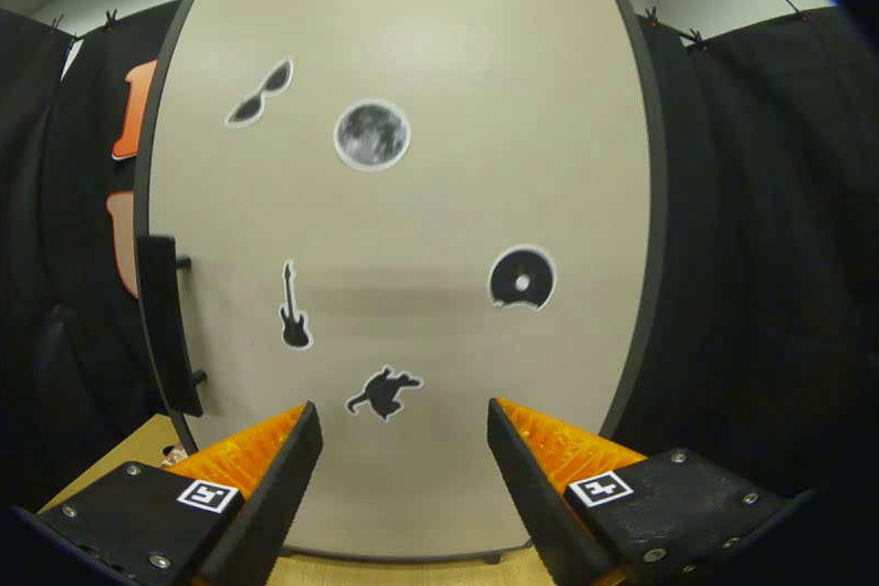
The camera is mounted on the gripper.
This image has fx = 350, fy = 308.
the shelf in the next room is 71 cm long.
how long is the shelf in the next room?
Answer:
the shelf in the next room is 71 cm long.
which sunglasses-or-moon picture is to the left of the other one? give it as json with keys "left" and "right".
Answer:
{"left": "sunglasses", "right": "moon"}
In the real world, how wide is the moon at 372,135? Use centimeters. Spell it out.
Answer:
Five centimetres.
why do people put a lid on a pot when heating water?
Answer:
a lid keeps the heat in, so the water boils faster.
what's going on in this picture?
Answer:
a gripper with two black and orange fingers is in front of a beige door-like panel that has a dark handle and several black and grey stickers or magnets on it.
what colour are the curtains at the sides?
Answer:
the curtains are black.
